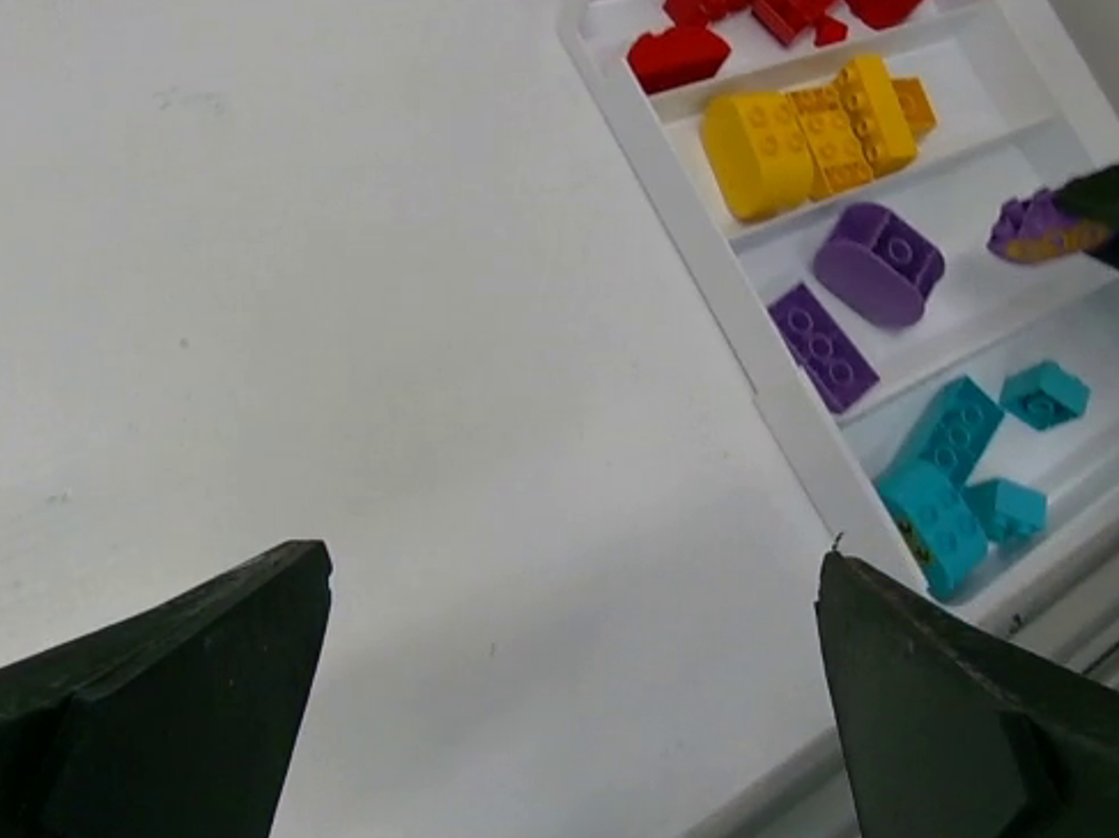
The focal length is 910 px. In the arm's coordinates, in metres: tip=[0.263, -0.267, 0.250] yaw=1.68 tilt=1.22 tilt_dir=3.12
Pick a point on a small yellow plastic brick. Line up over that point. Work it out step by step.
Small yellow plastic brick: at (754, 143)
Spot straight below the gripper: (384, 677)
Offset right in the image ≈ 0.148 m
Offset up in the image ≈ 0.256 m
Image right, in the arm's axes = (cos(yaw), sin(yaw)) = (cos(1.68), sin(1.68)) = (-0.109, 0.994)
Image up, in the arm's axes = (-sin(yaw), cos(yaw)) = (-0.994, -0.109)
Move = offset right * image right + offset up * image up = 0.148 * (-0.109, 0.994) + 0.256 * (-0.994, -0.109) = (-0.271, 0.119) m
Goal = tip + move = (0.263, -0.267) + (-0.271, 0.119) = (-0.008, -0.148) m
Distance to move = sqrt((-0.271)^2 + 0.119^2) = 0.296 m
Lined up before moving (within 0.02 m)? 0.296 >= 0.02, so no
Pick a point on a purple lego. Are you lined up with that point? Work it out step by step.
Purple lego: at (876, 265)
Spot straight below the gripper: (384, 677)
Offset right in the image ≈ 0.213 m
Offset up in the image ≈ 0.202 m
Image right, in the arm's axes = (cos(yaw), sin(yaw)) = (cos(1.68), sin(1.68)) = (-0.109, 0.994)
Image up, in the arm's axes = (-sin(yaw), cos(yaw)) = (-0.994, -0.109)
Move = offset right * image right + offset up * image up = 0.213 * (-0.109, 0.994) + 0.202 * (-0.994, -0.109) = (-0.224, 0.190) m
Goal = tip + move = (0.263, -0.267) + (-0.224, 0.190) = (0.039, -0.077) m
Distance to move = sqrt((-0.224)^2 + 0.190^2) = 0.294 m
Lined up (within 0.02 m)? 0.294 >= 0.02, so no
